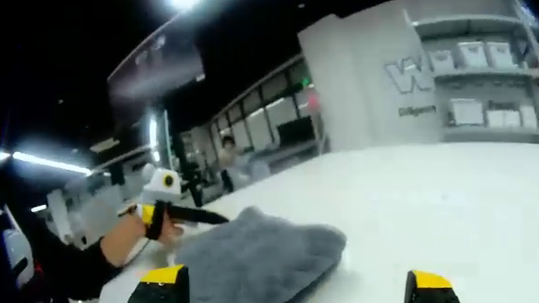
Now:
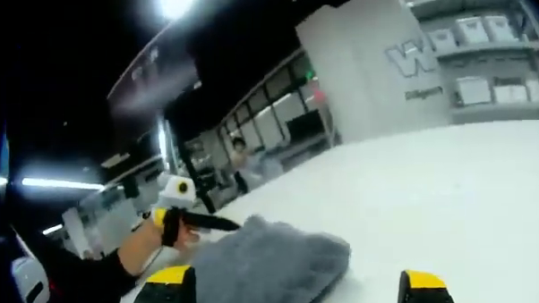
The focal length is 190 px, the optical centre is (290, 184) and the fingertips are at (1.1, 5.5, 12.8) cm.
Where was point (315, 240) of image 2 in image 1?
[315, 229]
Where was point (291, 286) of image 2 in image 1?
[289, 271]
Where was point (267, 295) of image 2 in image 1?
[263, 280]
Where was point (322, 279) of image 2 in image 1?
[321, 264]
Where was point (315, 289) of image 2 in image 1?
[314, 273]
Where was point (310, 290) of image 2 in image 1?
[309, 274]
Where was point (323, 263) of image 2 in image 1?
[324, 249]
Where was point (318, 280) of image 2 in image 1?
[317, 265]
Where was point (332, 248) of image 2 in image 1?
[332, 238]
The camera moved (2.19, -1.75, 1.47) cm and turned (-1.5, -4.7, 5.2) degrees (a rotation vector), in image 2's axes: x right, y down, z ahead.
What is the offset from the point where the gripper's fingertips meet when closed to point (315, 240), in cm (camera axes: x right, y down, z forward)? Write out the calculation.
In image 1: (315, 229)
Lens distortion: small
Without the rotation = (315, 229) rotated by (1.5, 4.7, -5.2) degrees = (335, 221)
Shift in x = 335 - 315 = 20 px
Pixels from centre = 335 - 290 = 45 px
Depth = (focal length × move right - pixels from centre × move ahead) / shift = (190 × 2.19 - 45 × 1.47) / 20 = (416.1 - 66.15) / 20 = 349.95 / 20 = 17.5 cm
Right of the camera ≈ 2.4 cm
Down from the camera ≈ 5.3 cm
Offset = (right, down, depth) - fingertips = (2.4, 5.3, 17.5) - (1.1, 5.5, 12.8) = (1.3, -0.2, 4.7) cm
Between the fingers? no
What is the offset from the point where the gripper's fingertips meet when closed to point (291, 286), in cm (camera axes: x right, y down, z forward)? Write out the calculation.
In image 1: (289, 271)
Lens distortion: too large to triangulate
Estimated depth ≈ 14.5 cm
Right of the camera ≈ 0.1 cm
Down from the camera ≈ 8.7 cm
Offset = (right, down, depth) - fingertips = (0.1, 8.7, 14.5) - (1.1, 5.5, 12.8) = (-1.0, 3.2, 1.7) cm
Between the fingers? no
